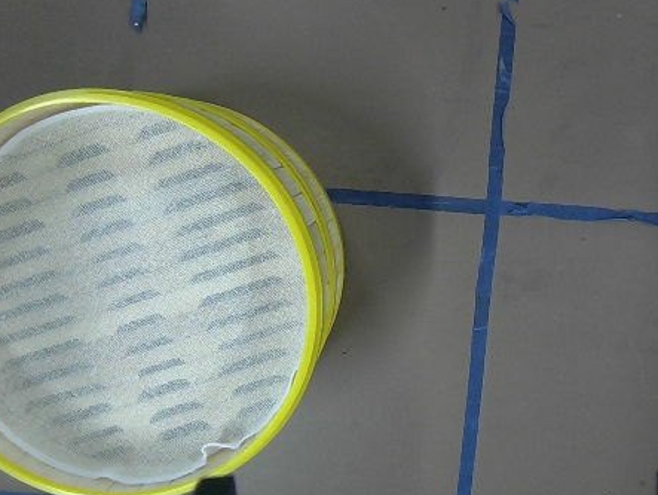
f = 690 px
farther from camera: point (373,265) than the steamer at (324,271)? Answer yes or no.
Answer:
yes
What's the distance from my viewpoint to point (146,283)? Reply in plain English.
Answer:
Looking through the camera, point (146,283) is about 40.1 cm away.
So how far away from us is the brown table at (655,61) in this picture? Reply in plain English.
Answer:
The brown table at (655,61) is at a depth of 43.2 cm.
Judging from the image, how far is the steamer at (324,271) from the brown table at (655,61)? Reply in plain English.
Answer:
The actual distance between the steamer at (324,271) and the brown table at (655,61) is close to 25.7 cm.
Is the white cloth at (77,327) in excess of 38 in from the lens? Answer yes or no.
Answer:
no
